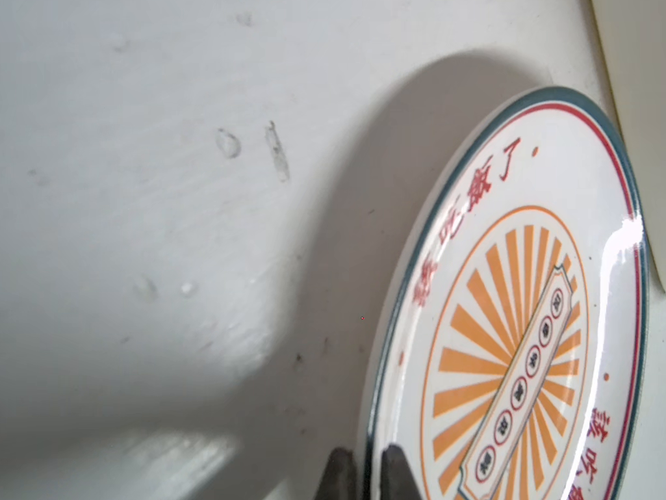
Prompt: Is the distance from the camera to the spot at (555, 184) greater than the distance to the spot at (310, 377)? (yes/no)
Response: Yes.

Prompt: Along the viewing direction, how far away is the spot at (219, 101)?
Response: 0.080 m.

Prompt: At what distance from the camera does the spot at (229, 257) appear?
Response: 0.086 m.

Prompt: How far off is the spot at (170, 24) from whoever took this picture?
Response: 0.073 m.

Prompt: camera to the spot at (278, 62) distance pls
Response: 0.086 m.

